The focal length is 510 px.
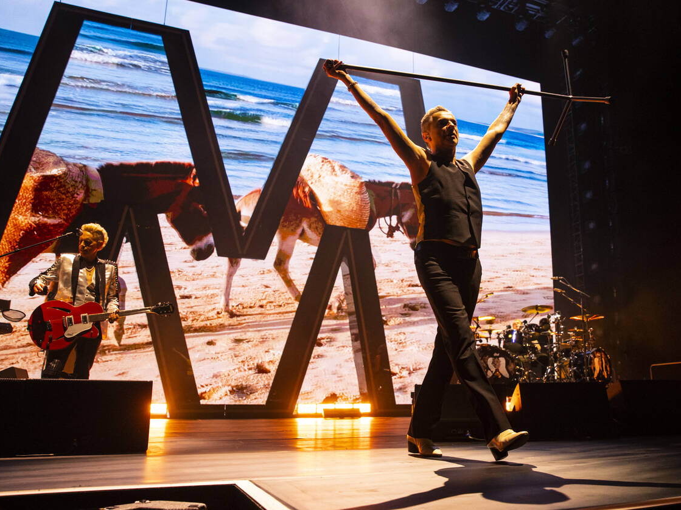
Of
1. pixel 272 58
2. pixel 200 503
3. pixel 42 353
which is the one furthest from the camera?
pixel 272 58

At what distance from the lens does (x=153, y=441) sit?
2907mm

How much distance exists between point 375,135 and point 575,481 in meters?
5.26

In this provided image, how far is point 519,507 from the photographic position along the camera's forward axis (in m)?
1.10

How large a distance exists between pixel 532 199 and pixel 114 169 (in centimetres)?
515

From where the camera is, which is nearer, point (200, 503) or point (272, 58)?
point (200, 503)

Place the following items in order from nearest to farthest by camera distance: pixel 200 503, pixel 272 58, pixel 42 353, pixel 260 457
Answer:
1. pixel 200 503
2. pixel 260 457
3. pixel 42 353
4. pixel 272 58

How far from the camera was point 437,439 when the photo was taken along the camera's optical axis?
2.83 meters

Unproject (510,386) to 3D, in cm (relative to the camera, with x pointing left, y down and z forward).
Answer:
(-100, 78, 299)

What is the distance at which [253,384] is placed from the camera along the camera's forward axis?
5152 mm

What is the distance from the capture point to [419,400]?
7.04 ft

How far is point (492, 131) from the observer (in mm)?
2295

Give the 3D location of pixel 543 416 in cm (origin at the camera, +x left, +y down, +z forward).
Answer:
(-117, 94, 294)

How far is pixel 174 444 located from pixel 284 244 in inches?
125

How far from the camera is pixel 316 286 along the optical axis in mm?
5711

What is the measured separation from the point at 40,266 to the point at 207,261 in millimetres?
1530

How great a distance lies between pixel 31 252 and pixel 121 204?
0.94 meters

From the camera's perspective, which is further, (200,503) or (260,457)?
(260,457)

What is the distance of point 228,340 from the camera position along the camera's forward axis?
5.12m

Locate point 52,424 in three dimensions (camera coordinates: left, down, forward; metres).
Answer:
(1.28, 0.75, 2.25)

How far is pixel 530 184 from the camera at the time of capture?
6881mm

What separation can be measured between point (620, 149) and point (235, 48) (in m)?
4.92
